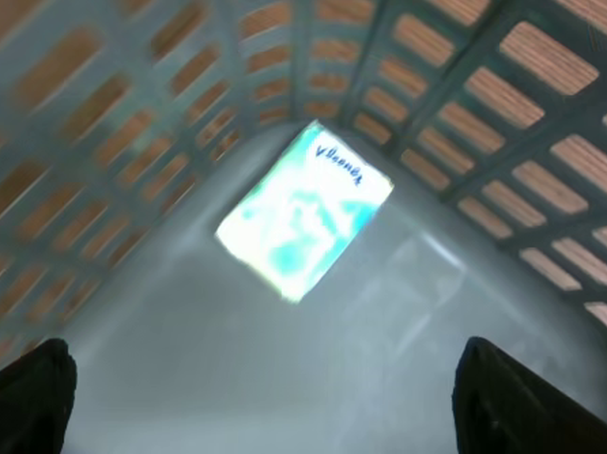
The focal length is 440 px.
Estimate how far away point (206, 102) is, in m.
0.178
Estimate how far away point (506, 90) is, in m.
0.144
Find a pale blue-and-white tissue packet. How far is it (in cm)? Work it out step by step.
Location: (305, 212)
Edges: (253, 270), (355, 153)
Span in the image = sqrt((355 - 253)^2 + (270 - 153)^2) = 155 px
True span: about 7.6 cm
Depth = focal length * true span / span in the image = 440 * 7.6 / 155 = 21.6 cm
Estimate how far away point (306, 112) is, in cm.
23.3
